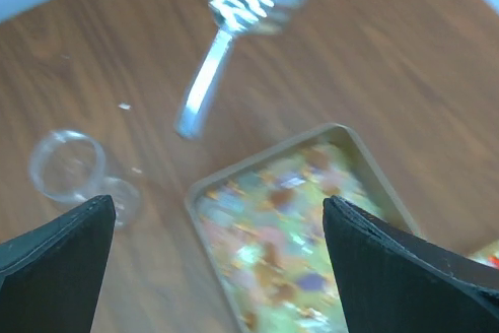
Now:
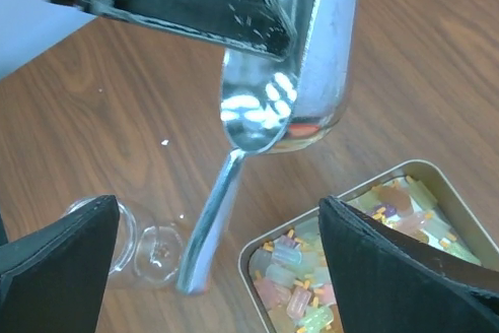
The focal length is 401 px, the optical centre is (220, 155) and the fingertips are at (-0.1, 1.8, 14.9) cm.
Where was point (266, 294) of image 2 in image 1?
[209, 235]
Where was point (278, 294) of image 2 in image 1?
[219, 235]
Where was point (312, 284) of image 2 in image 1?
[250, 227]
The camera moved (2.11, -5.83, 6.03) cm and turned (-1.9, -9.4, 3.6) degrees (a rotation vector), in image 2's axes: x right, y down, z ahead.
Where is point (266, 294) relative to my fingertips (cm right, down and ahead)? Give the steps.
Same point in image 1: (209, 235)
Lens distortion: small
Corrected for the turn = (209, 235) rotated by (1.9, 9.4, -3.6) degrees = (280, 220)
Disparity in y = 220 - 294 = -74 px
Pixels from centre = 220 - 155 = 65 px
Depth = (focal length * move down - pixels from centre * move ahead) / disparity = (401 * (-5.83) - 65 * 6.03) / (-74) = (-2337.83 - 391.95) / (-74) = -2729.78 / (-74) = 36.9 cm
Right of the camera = (x - centre x) * depth / focal length = (266 - 220) * 36.9 / 401 = 4.2 cm
Down from the camera = (y - centre y) * depth / focal length = (294 - 155) * 36.9 / 401 = 12.8 cm
Offset = (right, down, depth) - fingertips = (4.2, 12.8, 36.9) - (-0.1, 1.8, 14.9) = (4.3, 11.0, 22.0) cm
Between the fingers? no
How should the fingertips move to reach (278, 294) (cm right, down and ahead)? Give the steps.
Same point in image 1: (219, 235)
Lens distortion: small
Corrected for the turn = (219, 235) rotated by (1.9, 9.4, -3.6) degrees = (290, 220)
Disparity in y = 220 - 294 = -74 px
Pixels from centre = 220 - 155 = 65 px
Depth = (focal length * move down - pixels from centre * move ahead) / disparity = (401 * (-5.83) - 65 * 6.03) / (-74) = (-2337.83 - 391.95) / (-74) = -2729.78 / (-74) = 36.9 cm
Right of the camera = (x - centre x) * depth / focal length = (278 - 220) * 36.9 / 401 = 5.3 cm
Down from the camera = (y - centre y) * depth / focal length = (294 - 155) * 36.9 / 401 = 12.8 cm
Offset = (right, down, depth) - fingertips = (5.3, 12.8, 36.9) - (-0.1, 1.8, 14.9) = (5.4, 11.0, 22.0) cm
Between the fingers? no
